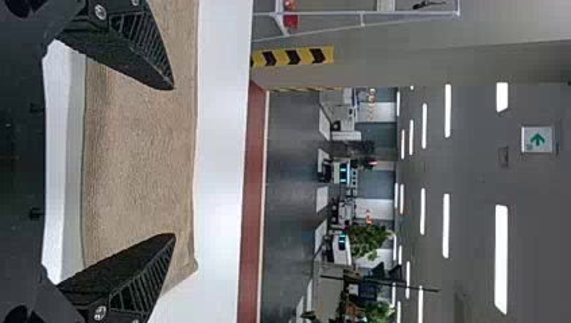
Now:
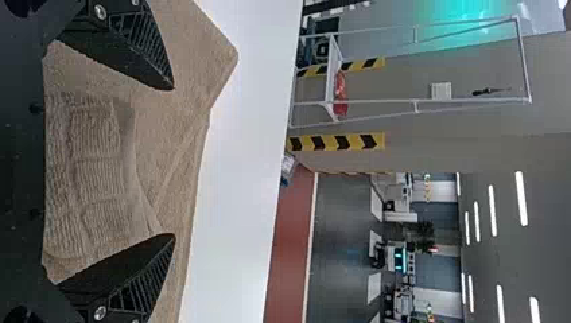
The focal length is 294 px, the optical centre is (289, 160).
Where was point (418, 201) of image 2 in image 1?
[362, 121]
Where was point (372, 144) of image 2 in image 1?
[321, 59]
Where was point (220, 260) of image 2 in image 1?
[213, 114]
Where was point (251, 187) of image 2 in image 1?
[229, 63]
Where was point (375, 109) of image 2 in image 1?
[324, 23]
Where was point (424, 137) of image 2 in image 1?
[369, 51]
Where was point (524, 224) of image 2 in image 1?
[447, 135]
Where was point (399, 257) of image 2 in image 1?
[343, 171]
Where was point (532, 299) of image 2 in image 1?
[446, 195]
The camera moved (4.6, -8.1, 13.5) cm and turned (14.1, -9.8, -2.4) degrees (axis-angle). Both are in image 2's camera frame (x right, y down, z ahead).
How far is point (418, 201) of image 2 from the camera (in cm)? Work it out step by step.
Match in image 1: (362, 121)
Lens distortion: small
With the camera's turn undone = (362, 121) rotated by (-14.1, 9.8, 2.4) degrees = (419, 198)
Parallax in y = 198 − 201 = -3 px, too small to triangulate
Depth ≈ 1273.2 cm
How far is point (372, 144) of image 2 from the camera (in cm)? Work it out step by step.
Match in image 1: (321, 59)
Lens distortion: small
With the camera's turn undone = (321, 59) rotated by (-14.1, 9.8, 2.4) degrees = (373, 136)
Parallax in y = 136 − 144 = -8 px, too small to triangulate
Depth ≈ 208.0 cm
